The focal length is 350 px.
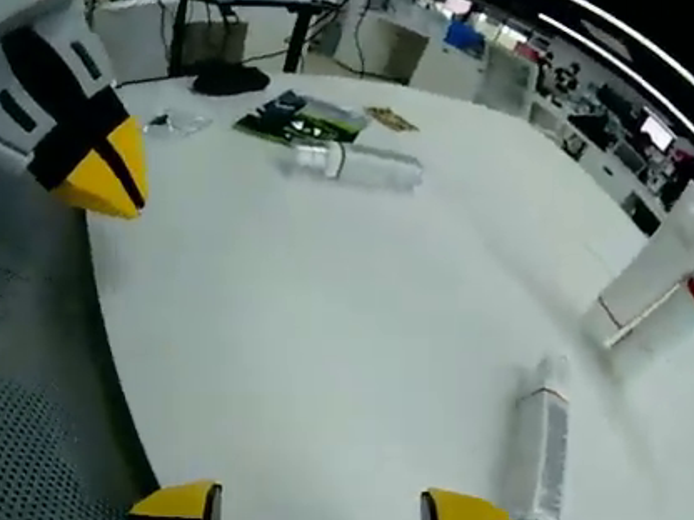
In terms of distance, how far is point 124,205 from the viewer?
0.145 meters

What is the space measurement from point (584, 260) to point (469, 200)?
195mm

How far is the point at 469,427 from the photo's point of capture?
174 mm

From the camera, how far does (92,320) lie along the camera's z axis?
0.156 m

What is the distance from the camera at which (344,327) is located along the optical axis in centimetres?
19.5

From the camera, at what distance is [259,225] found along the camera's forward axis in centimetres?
23.2

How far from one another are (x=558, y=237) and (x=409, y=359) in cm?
33.3

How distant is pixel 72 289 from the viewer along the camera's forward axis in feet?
0.536

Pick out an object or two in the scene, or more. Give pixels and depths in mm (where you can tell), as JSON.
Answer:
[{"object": "white tube", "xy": [663, 265]}, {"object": "leaflet", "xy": [299, 120], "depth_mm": 362}, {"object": "clear bottle", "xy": [364, 164]}]

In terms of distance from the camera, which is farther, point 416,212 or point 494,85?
point 494,85

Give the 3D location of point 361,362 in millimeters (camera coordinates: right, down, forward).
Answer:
(8, 54, 183)

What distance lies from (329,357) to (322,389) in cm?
1.9

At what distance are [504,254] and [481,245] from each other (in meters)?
0.029

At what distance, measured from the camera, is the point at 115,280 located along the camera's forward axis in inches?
6.63

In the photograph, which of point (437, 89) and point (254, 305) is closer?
point (254, 305)

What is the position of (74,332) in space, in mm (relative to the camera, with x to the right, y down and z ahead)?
(-148, 32, 147)

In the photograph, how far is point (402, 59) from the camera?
3237 millimetres
